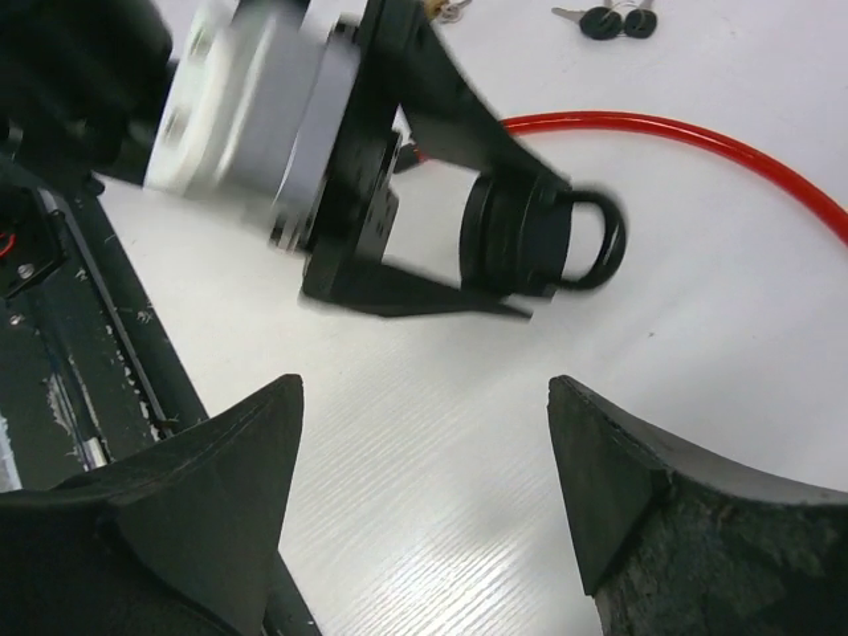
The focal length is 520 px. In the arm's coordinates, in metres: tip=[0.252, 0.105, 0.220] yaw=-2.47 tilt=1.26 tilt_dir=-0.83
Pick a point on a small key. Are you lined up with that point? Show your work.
Small key: at (599, 23)
Spot straight below the gripper: (505, 468)
Error right in the image ≈ 0.103 m
Error up in the image ≈ 0.360 m
Image right, in the arm's axes = (cos(yaw), sin(yaw)) = (cos(-2.47), sin(-2.47)) = (-0.783, -0.622)
Image up, in the arm's axes = (-sin(yaw), cos(yaw)) = (0.622, -0.783)
Move = error right × image right + error up × image up = 0.103 × (-0.783, -0.622) + 0.360 × (0.622, -0.783) = (0.143, -0.346) m
Goal = tip + move = (0.252, 0.105) + (0.143, -0.346) = (0.395, -0.241) m
Length of the move = √(0.143² + (-0.346)²) = 0.374 m
Lined up (within 0.02 m)? 0.374 ≥ 0.02, so no
